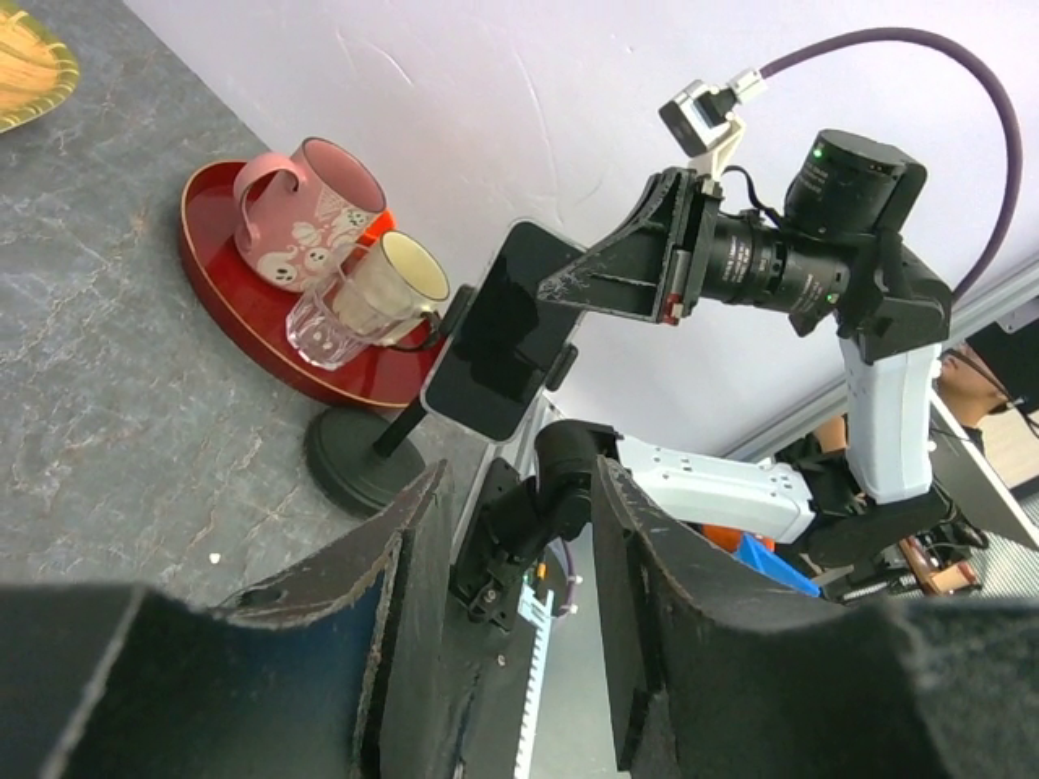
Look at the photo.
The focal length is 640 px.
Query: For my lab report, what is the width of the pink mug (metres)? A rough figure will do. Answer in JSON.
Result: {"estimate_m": 0.13}
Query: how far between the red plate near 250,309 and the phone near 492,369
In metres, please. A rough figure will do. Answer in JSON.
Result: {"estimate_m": 0.25}
